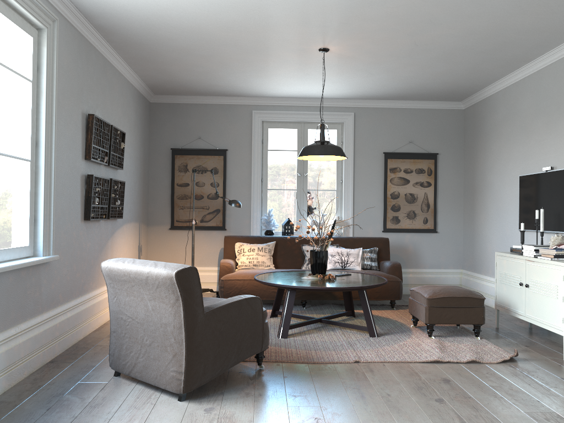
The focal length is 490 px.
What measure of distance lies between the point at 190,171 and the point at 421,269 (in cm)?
353

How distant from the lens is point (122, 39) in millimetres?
4614

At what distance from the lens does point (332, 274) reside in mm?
5079

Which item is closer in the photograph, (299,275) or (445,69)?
(299,275)

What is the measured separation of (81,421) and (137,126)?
429cm

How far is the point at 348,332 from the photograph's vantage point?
4.57 meters

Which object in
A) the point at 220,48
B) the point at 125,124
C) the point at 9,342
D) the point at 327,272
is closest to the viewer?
the point at 9,342

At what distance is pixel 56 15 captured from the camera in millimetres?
3739

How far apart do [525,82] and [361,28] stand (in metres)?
2.29

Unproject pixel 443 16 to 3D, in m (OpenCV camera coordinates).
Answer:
(1.32, -1.57, 3.99)

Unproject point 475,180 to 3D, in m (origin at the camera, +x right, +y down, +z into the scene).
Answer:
(2.62, -0.38, 6.62)

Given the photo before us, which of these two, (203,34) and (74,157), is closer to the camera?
(74,157)

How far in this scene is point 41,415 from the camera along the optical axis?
8.68 ft

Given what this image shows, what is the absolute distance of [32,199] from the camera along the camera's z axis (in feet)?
11.4

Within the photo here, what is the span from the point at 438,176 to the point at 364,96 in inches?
62.4

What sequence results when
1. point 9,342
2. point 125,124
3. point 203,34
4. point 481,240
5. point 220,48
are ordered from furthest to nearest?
point 481,240, point 125,124, point 220,48, point 203,34, point 9,342

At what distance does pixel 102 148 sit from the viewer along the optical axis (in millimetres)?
4696

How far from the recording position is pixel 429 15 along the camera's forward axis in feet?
13.0

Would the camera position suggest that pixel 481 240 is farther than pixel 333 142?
No

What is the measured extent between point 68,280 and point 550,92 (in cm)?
487

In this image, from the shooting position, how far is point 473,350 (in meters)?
3.94

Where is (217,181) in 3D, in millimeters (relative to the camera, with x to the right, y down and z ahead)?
(-904, -375, 6821)

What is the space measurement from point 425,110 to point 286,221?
255 centimetres
